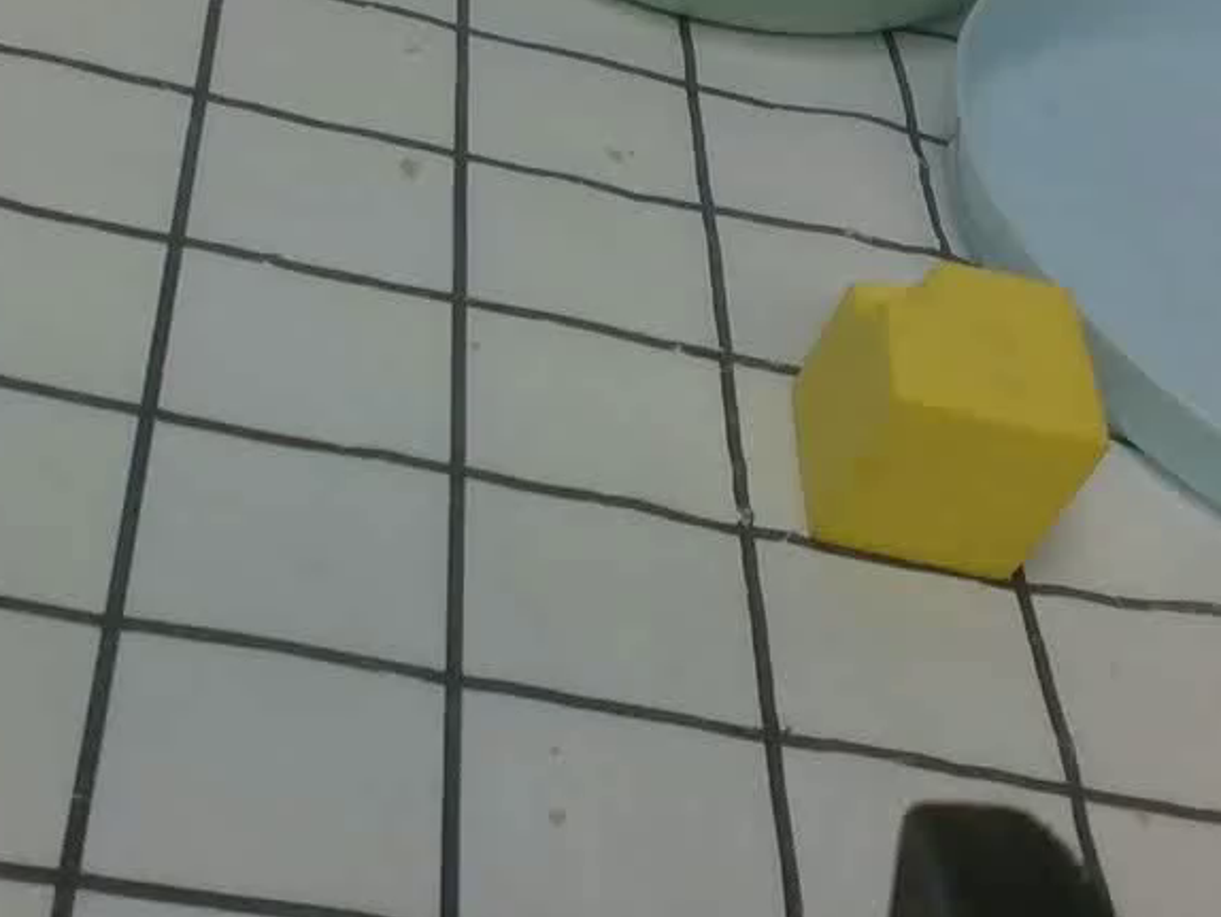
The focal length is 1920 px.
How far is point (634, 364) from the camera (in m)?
0.327
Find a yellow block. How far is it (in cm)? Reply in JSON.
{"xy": [947, 401], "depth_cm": 28.8}
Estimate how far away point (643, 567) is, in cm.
29.6
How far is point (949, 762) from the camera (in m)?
0.285
